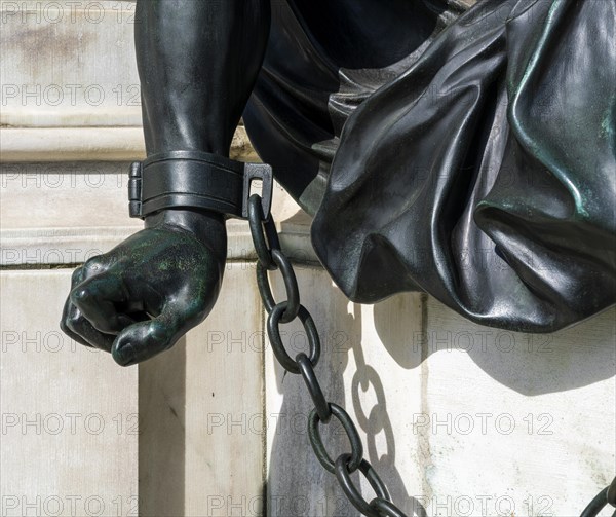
Give the depth of the iron cuff at <196, 184> relative to the camera.
A: 3.07 meters
B: 1.61 meters
C: 5.86 meters
Answer:
B
Is it the case that the spot at <385, 175> lies farther from the camera than the spot at <223, 442>?
A: Yes
B: No
Answer:
B
How much distance separates the camera from the spot at <295, 151>?
A: 1.87 meters
B: 1.01 meters
Answer:
A
